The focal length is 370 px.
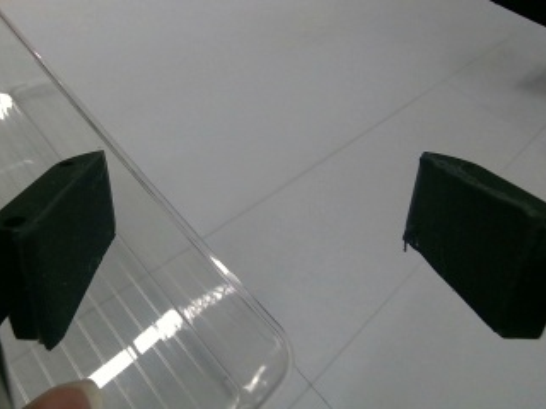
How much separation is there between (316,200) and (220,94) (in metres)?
0.116

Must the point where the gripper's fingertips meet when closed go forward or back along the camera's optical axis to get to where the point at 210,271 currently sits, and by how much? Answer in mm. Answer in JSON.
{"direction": "forward", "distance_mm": 85}

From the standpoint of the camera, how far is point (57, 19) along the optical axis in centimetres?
29.9

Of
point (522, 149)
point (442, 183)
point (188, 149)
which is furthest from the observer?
point (522, 149)

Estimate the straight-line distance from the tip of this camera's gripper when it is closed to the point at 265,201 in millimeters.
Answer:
123

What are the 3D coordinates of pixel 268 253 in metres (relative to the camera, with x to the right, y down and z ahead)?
(-0.003, 0.027, 0.209)

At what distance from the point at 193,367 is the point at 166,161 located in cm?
12.6

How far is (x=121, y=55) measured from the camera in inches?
11.28

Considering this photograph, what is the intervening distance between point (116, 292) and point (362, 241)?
0.143m

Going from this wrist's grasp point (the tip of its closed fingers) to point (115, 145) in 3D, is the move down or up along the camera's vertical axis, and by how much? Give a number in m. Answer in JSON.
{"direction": "up", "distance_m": 0.033}

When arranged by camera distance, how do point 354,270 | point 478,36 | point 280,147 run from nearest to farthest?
1. point 354,270
2. point 280,147
3. point 478,36

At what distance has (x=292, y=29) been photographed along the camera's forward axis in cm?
37.3

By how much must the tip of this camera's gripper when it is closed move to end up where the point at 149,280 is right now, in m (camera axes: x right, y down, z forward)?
(-0.056, 0.043, 0.073)

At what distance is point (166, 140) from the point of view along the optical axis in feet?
0.793

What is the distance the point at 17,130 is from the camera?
0.708 feet

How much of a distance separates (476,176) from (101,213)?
8.9cm

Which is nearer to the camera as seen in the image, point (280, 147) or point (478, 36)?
point (280, 147)

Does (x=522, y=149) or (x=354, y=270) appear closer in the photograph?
(x=354, y=270)

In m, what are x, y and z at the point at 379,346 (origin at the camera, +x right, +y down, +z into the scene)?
(0.053, 0.072, 0.192)

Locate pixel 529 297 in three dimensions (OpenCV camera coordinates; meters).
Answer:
(0.049, 0.018, 0.075)

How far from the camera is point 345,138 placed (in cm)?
28.7

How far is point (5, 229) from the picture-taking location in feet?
0.196

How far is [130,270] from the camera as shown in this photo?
181 millimetres

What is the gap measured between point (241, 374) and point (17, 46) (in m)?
0.286

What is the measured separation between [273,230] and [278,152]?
67 millimetres

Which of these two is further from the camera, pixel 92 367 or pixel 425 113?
pixel 425 113

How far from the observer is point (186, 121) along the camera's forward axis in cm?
25.8
